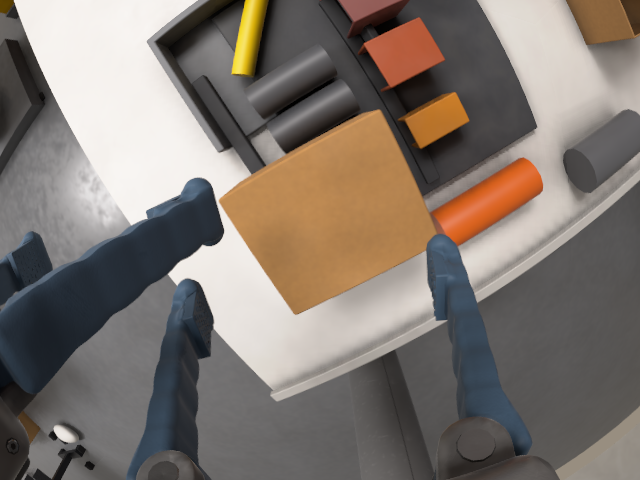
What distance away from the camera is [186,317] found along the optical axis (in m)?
0.14

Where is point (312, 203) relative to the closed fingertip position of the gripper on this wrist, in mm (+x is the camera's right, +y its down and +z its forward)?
(-2, -49, 45)

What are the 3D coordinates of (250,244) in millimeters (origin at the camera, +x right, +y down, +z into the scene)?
(-51, 3, 230)

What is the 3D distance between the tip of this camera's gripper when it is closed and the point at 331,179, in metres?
0.08

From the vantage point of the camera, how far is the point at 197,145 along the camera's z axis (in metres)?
0.31

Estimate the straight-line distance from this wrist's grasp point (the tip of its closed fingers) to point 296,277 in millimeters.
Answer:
67

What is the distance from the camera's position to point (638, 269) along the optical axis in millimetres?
1277

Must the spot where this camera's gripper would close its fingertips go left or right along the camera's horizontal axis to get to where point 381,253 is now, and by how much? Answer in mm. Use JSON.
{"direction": "right", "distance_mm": 49}

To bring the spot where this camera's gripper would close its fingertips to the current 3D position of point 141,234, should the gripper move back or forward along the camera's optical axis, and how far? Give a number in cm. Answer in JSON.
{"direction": "back", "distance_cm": 7.4}

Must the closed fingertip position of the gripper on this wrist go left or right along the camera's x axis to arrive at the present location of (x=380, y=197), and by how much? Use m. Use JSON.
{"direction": "right", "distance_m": 0.045}

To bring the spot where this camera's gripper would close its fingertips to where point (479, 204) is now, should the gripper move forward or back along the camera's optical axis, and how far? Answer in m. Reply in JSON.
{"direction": "forward", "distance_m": 0.123}

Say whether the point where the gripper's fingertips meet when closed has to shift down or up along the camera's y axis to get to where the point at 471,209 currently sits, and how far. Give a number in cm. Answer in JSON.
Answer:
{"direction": "up", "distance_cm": 5.5}

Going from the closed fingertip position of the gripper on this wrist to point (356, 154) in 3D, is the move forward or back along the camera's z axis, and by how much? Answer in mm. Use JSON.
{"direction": "forward", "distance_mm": 34}

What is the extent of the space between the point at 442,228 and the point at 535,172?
0.414 feet

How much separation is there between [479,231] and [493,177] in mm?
62

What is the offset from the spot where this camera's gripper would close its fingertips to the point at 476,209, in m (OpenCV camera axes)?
(0.163, -0.055, 0.124)

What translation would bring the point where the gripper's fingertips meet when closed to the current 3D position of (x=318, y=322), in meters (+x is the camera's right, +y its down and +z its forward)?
(0.001, 0.080, 0.218)

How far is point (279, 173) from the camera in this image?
0.21m

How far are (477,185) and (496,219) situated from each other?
4.2 cm

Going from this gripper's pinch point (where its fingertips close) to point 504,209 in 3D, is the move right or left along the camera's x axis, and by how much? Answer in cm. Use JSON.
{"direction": "right", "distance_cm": 19.7}
